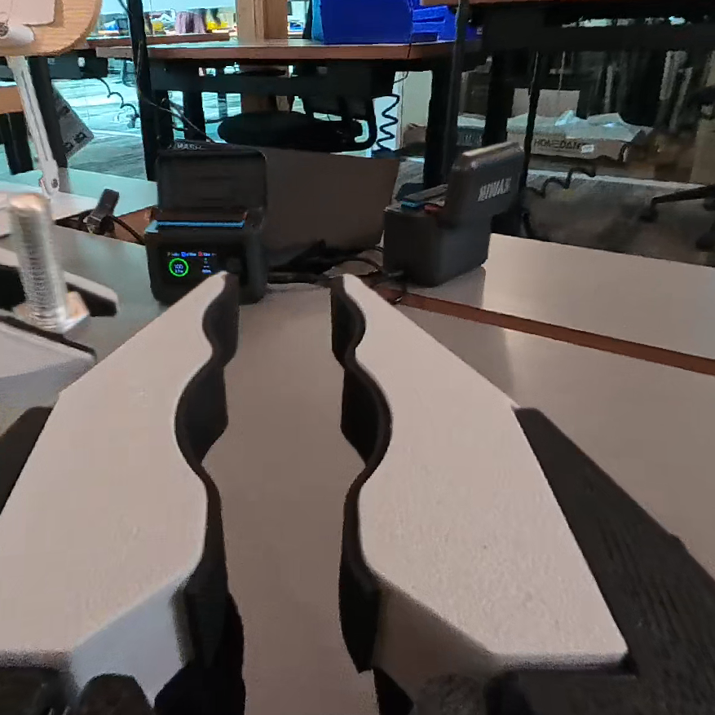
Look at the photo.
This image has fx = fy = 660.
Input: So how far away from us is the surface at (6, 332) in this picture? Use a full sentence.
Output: In camera coordinates, the surface at (6, 332) has a depth of 14.8cm.
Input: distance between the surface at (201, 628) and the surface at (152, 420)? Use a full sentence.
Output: Between the surface at (201, 628) and the surface at (152, 420), the distance is 3.0cm.
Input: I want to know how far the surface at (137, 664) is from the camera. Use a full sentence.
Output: Seen from the camera, the surface at (137, 664) lies at a depth of 6.7cm.
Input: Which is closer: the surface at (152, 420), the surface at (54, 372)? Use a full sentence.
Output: Depth-wise, of the surface at (152, 420) and the surface at (54, 372), the nearer is the surface at (152, 420).
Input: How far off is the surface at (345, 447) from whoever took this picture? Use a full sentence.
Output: The photo places the surface at (345, 447) at a depth of 28.7cm.
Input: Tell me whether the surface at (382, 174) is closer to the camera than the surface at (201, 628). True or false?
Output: false
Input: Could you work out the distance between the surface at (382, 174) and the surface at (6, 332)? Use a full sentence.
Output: The straight-line distance between the surface at (382, 174) and the surface at (6, 332) is 43.1cm.
